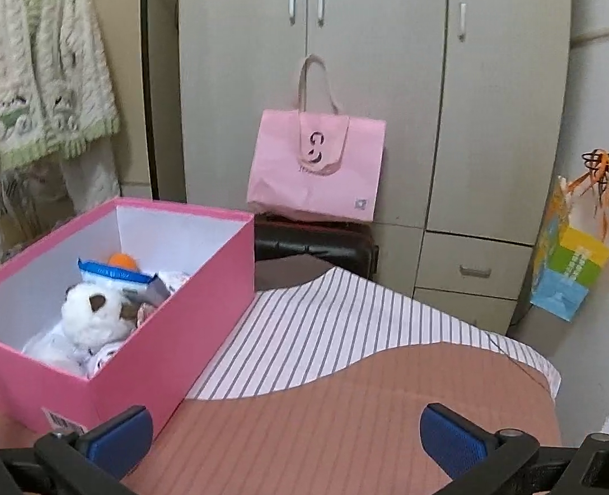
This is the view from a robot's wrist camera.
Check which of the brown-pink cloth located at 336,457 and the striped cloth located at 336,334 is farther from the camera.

striped cloth

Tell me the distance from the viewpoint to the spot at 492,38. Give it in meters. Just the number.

0.908

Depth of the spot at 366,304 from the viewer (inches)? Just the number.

20.4

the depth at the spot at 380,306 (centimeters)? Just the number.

51.5

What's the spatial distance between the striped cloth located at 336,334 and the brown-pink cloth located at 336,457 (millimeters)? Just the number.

167

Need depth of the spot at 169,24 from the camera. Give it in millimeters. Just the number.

1216

